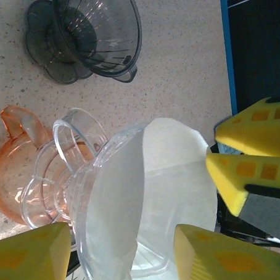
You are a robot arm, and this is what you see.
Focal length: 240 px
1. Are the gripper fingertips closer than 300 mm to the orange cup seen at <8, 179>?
yes
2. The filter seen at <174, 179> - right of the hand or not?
yes
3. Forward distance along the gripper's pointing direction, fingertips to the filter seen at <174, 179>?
0.072 m
